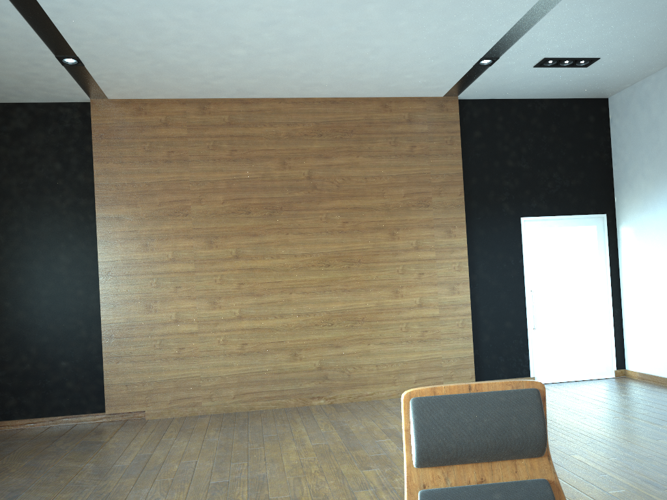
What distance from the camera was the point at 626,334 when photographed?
298 inches

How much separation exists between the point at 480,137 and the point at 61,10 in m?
4.95

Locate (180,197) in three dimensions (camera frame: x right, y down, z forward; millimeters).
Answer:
(-1795, -926, 6751)

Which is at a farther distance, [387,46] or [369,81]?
[369,81]

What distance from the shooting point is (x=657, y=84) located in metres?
6.79

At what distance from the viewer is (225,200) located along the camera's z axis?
6827 millimetres

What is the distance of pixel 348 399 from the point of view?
274 inches

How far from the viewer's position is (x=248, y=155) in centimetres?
688

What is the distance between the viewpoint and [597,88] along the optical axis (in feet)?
23.9

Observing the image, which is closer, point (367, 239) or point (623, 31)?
point (623, 31)

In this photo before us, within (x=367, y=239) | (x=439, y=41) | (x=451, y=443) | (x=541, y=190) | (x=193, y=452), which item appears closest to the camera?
(x=451, y=443)

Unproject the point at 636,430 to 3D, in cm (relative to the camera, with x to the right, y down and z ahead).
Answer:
(266, 135, 506)

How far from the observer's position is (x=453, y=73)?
6474 millimetres

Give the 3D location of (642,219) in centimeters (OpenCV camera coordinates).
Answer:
(384, -71, 716)

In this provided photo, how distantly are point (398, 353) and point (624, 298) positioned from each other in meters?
3.14

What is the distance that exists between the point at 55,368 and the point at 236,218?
2.68m

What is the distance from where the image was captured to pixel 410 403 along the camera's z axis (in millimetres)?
1522

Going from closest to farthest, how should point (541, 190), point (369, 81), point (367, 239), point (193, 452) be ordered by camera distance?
point (193, 452) < point (369, 81) < point (367, 239) < point (541, 190)

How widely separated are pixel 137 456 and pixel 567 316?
550 centimetres

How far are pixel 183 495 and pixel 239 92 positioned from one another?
451 centimetres

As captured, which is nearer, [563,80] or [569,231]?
[563,80]

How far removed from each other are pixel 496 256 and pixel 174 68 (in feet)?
14.5

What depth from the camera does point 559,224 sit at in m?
7.55
